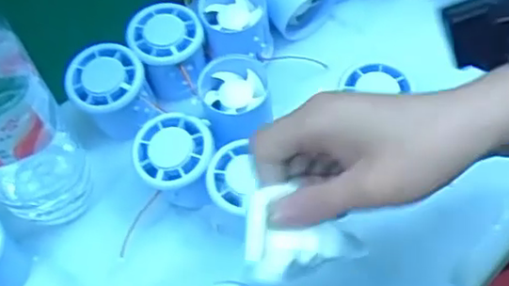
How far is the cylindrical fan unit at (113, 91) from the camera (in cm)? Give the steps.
Edge pixels: (79, 53), (142, 126)
Physical span ≈ 7.3 cm
Span in pixels = √((142 - 79)² + (126 - 53)²) = 96 px
Focal length ≈ 640 px
Distance from the camera = focal length × physical span / span in pixels = 640 × 7.3 / 96 = 48.7 cm
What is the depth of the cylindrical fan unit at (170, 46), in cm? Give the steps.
Edge pixels: (166, 2), (166, 102)
Physical span ≈ 7.8 cm
Span in pixels = 102 - 2 = 100 px
Distance from the camera = focal length × physical span / span in pixels = 640 × 7.8 / 100 = 49.9 cm
